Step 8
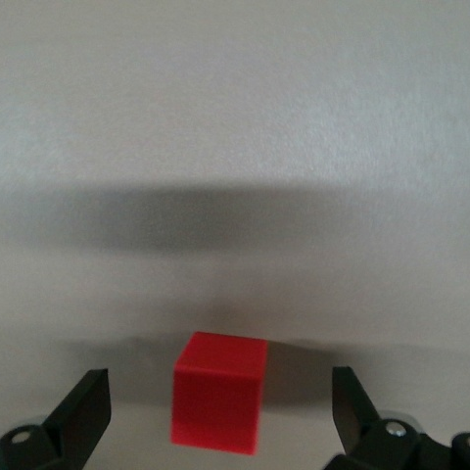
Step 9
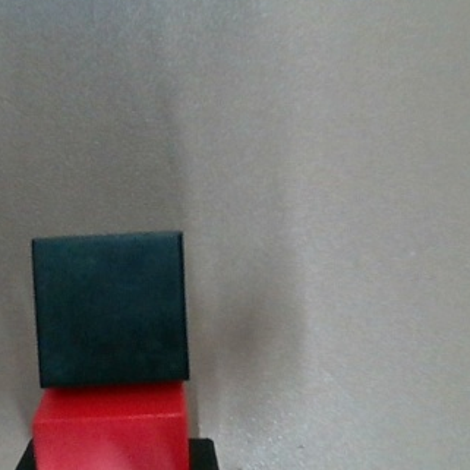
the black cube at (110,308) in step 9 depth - 125 millimetres
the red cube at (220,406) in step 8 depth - 142 millimetres
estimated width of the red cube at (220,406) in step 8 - 34 millimetres
